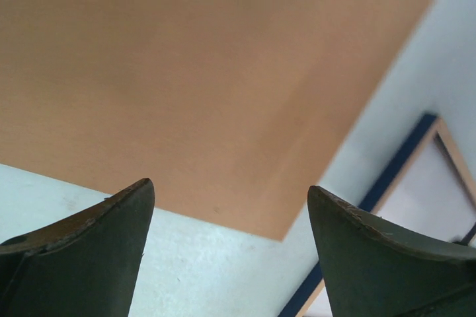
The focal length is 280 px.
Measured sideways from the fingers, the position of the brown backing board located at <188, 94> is 0.03 metres to the left.
